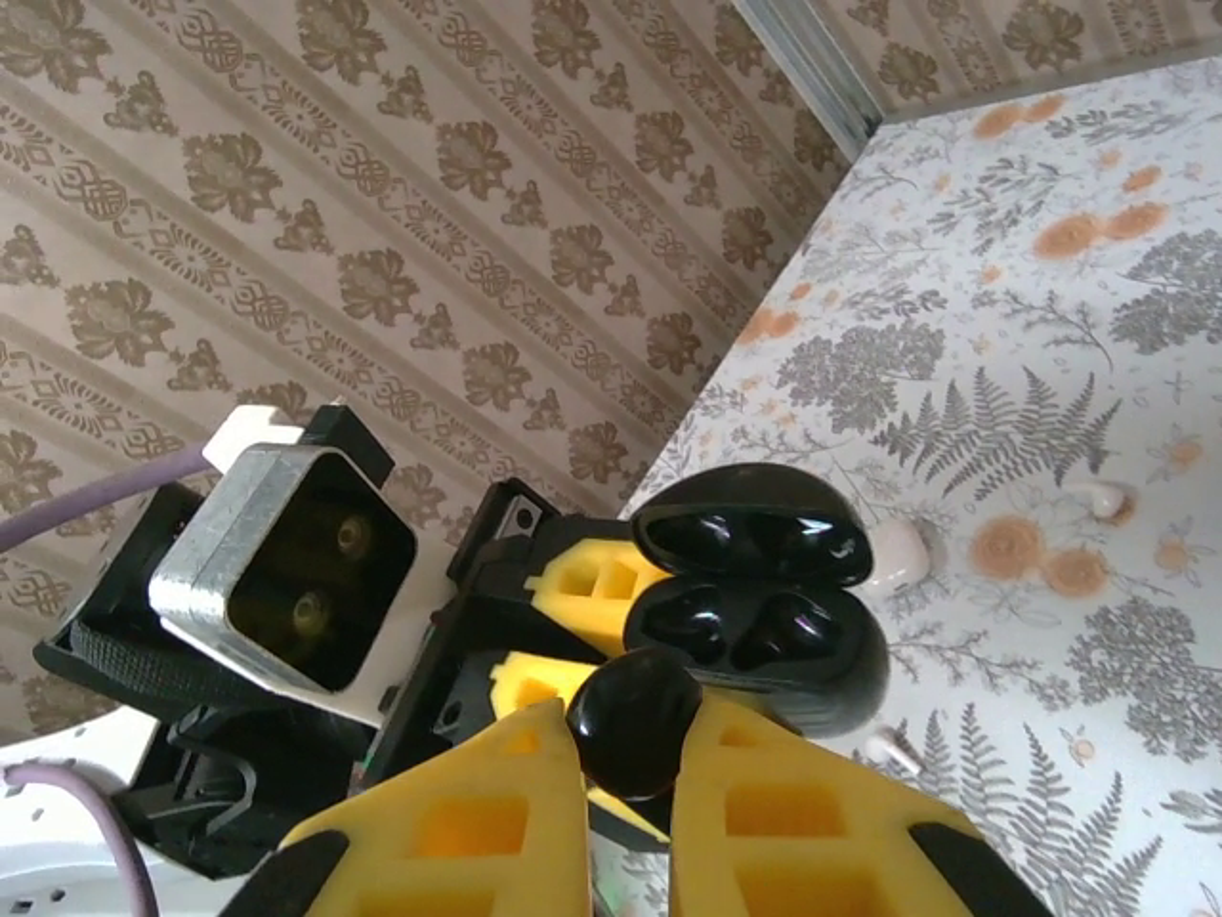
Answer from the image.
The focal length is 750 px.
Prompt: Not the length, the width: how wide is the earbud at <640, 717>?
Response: 13 mm

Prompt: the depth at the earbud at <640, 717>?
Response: 79 mm

